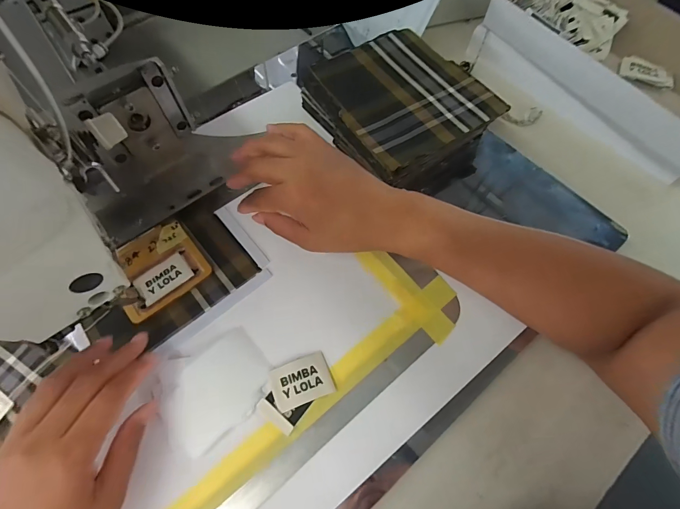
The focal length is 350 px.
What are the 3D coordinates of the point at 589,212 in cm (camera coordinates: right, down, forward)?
(26.2, -4.5, 36.4)

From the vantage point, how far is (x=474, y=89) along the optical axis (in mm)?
369

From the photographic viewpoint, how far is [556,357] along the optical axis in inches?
12.16

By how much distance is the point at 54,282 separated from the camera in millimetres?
196

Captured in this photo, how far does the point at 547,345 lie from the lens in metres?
0.313

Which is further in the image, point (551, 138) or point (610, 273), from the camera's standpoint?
point (551, 138)

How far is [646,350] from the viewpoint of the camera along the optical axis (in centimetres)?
23.9

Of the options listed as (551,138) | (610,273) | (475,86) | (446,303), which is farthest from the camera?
(551,138)

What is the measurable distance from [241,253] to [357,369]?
0.511 feet

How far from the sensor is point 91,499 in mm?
212

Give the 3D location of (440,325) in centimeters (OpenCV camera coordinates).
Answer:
(8.9, 6.3, 30.9)

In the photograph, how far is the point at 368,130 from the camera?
347mm

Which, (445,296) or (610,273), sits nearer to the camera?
(610,273)

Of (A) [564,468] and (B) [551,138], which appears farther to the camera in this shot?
(B) [551,138]

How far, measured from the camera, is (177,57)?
481 millimetres

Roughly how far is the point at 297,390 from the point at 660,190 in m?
0.462

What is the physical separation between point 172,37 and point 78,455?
51.6cm

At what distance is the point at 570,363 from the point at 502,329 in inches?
2.84

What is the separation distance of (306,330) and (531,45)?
1.478 feet

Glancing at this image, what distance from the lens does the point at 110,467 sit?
22.8cm

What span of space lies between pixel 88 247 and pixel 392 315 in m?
0.227

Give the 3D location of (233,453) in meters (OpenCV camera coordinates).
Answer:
(-0.081, 0.152, 0.265)

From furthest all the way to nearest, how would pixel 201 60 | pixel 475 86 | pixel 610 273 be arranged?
pixel 201 60
pixel 475 86
pixel 610 273
